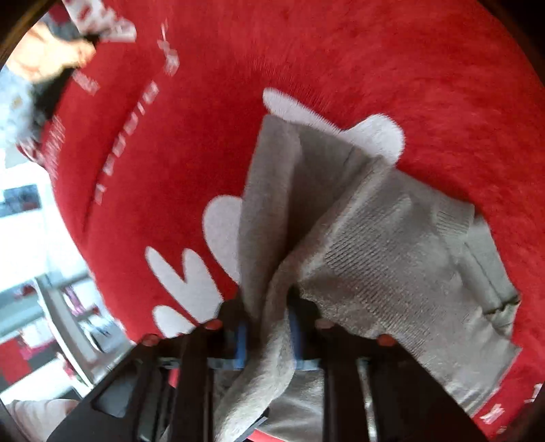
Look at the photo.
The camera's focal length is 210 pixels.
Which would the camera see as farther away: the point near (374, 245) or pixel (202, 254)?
Looks like pixel (202, 254).
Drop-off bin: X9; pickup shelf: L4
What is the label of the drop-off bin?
X9
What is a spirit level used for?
It is used to check whether a surface is perfectly horizontal or vertical.
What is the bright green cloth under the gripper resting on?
The cloth under the gripper is grey, not green, and it rests on a red fabric with white shapes.
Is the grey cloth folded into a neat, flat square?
No, it's crumpled.
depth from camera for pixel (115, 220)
Roughly 23.4 cm from the viewpoint.
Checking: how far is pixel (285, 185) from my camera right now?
12.7 cm or so.
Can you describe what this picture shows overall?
A crumpled grey cloth lies on a red fabric surface decorated with white shapes and some white lettering. Dark gripper fingers reach in from the bottom edge over the cloth. The left side shows a blurry, cluttered background.
